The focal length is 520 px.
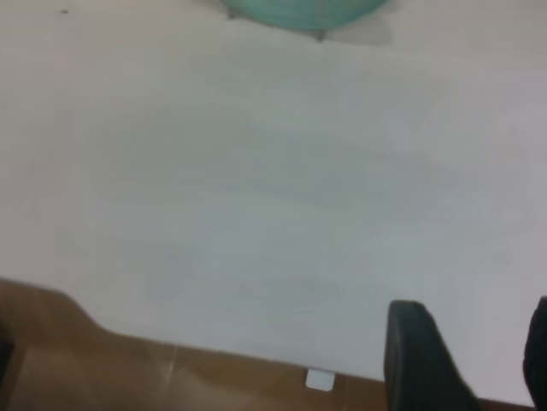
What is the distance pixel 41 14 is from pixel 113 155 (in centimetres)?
15.6

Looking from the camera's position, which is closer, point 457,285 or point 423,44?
point 457,285

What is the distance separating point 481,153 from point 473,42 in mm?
114

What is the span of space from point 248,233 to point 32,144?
0.629ft

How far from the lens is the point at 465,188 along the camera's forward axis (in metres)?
0.441

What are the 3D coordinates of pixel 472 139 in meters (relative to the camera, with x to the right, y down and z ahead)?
(0.177, -0.062, 0.457)

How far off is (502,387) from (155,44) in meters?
0.401

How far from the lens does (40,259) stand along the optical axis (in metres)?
0.400

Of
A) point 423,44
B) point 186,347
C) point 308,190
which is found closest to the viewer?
point 186,347

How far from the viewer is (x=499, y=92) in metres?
0.474

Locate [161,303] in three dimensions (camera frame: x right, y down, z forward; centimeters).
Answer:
(-8.1, 7.1, 39.4)

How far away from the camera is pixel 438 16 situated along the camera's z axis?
0.497 meters

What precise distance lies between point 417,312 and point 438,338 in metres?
0.014

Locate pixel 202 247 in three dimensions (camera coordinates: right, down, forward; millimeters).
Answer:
(-53, 29, 411)

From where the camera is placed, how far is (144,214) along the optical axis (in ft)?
1.366

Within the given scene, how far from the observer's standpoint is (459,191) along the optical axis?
440 mm

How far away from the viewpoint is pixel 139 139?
1.435 ft

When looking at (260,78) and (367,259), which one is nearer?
(367,259)

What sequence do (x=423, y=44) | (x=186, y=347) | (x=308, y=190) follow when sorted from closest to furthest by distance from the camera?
1. (x=186, y=347)
2. (x=308, y=190)
3. (x=423, y=44)

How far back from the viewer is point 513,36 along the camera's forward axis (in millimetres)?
496

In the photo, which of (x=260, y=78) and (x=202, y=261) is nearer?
(x=202, y=261)

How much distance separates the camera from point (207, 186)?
16.83 inches

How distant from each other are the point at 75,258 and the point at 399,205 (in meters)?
0.262
